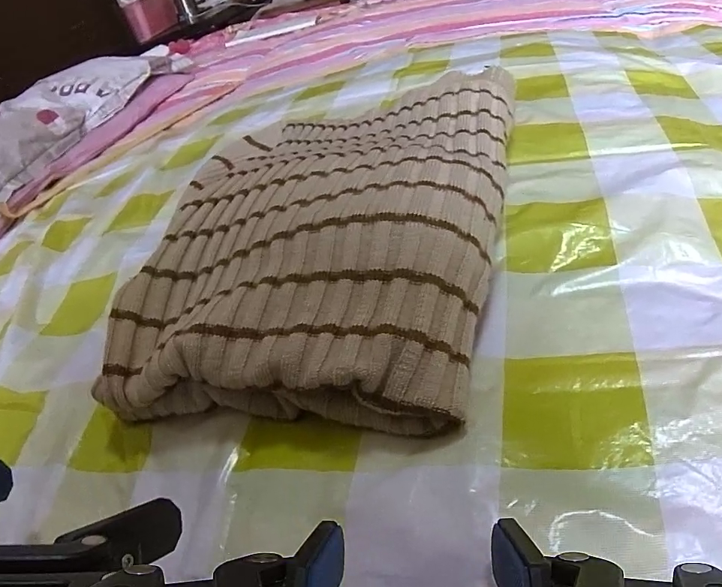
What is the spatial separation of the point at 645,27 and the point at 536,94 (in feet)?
1.063

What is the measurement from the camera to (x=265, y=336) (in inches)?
8.53

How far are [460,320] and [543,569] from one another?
0.438 feet

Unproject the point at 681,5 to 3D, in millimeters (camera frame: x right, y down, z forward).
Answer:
(453, -460, 664)

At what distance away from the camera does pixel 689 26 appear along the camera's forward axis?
1.842ft

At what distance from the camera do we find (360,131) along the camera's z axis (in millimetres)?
364

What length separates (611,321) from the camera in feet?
0.737

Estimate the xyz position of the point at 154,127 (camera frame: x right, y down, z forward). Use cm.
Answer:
(-32.3, -26.7, 81.3)

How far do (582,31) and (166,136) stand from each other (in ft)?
1.787

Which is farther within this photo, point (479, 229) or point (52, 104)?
point (52, 104)

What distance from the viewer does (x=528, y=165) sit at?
0.339m

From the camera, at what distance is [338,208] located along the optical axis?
24.8 centimetres

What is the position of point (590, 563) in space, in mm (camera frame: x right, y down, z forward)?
(39, 45, 82)

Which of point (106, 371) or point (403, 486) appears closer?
point (403, 486)

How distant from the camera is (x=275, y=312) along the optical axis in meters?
0.223

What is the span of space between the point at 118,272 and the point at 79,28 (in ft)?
4.260

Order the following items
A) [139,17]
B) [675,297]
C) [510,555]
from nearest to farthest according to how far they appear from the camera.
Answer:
1. [510,555]
2. [675,297]
3. [139,17]

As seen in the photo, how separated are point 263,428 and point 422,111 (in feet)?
0.730

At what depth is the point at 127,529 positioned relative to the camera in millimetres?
145

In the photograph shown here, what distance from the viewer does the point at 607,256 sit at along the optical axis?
0.843 ft

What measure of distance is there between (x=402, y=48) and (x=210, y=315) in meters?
0.580

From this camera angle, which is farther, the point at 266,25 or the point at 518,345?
the point at 266,25

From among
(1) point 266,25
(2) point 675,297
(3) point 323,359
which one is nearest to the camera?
(3) point 323,359
